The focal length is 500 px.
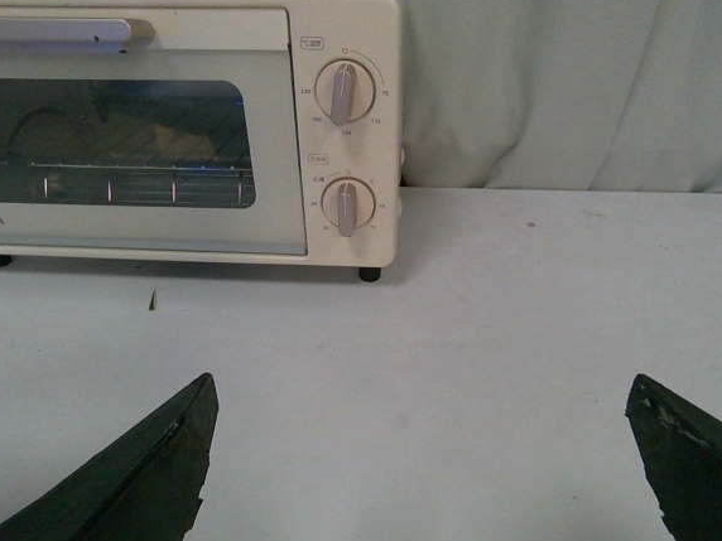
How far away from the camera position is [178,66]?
30.6 centimetres

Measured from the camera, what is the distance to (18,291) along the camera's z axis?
40.2 centimetres

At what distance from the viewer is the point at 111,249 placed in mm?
384

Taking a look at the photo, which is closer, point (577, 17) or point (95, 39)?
point (95, 39)

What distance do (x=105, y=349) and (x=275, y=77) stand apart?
0.699 ft

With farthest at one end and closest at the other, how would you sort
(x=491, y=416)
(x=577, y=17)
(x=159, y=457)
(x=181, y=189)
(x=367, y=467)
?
(x=577, y=17) → (x=181, y=189) → (x=491, y=416) → (x=367, y=467) → (x=159, y=457)

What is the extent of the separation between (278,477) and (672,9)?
50.6 cm

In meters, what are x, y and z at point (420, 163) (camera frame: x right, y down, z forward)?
(0.067, -0.119, 0.558)

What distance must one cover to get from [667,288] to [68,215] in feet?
1.538

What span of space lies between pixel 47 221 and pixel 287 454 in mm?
264

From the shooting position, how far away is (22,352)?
341 millimetres

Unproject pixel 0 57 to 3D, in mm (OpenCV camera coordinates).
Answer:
(-219, -130, 309)

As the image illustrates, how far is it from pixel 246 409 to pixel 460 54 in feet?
1.257

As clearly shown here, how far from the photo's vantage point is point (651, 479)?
0.090m

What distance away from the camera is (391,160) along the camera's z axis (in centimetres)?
32.7

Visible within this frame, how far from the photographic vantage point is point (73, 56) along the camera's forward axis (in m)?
0.305

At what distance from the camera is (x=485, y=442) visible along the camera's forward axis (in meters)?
0.273

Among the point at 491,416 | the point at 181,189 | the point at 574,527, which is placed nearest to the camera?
the point at 574,527

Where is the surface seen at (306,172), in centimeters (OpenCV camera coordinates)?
(-3.6, -6.6, 33.6)

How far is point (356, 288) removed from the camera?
40.2 cm

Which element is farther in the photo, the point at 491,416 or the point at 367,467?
the point at 491,416

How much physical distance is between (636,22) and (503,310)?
30.4 centimetres

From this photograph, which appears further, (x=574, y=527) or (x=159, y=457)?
(x=574, y=527)
